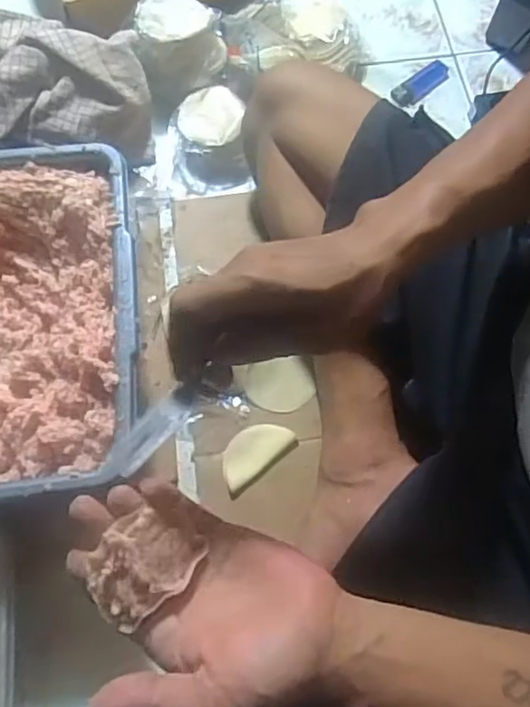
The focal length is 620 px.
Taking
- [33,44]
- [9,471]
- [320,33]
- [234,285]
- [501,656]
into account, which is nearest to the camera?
[234,285]

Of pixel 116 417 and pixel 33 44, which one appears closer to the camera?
pixel 116 417

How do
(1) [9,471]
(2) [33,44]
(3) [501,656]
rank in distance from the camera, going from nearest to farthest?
(3) [501,656] → (1) [9,471] → (2) [33,44]

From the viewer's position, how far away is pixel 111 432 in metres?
0.492

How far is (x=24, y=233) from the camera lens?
0.563 metres

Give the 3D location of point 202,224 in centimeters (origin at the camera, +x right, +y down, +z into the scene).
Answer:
(-6.9, -14.3, 67.0)

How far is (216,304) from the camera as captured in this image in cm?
33.9

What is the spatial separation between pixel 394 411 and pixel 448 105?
0.409m

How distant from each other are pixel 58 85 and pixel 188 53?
146 millimetres

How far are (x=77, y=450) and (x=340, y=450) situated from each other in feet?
0.723

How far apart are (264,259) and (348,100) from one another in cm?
29.5

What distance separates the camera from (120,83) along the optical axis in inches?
24.45

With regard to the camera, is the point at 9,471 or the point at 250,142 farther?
the point at 250,142

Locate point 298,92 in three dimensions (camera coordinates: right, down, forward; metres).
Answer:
(0.032, -0.247, 0.560)

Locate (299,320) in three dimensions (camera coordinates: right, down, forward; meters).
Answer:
(0.019, -0.020, 0.351)

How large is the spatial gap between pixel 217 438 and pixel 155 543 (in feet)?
0.761

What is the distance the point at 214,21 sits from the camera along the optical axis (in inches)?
26.28

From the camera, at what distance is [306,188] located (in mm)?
570

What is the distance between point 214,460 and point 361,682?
284mm

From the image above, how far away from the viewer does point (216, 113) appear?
2.272 feet

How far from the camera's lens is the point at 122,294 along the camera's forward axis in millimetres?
515

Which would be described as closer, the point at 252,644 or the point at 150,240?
the point at 252,644

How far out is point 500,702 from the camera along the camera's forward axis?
36.1 centimetres
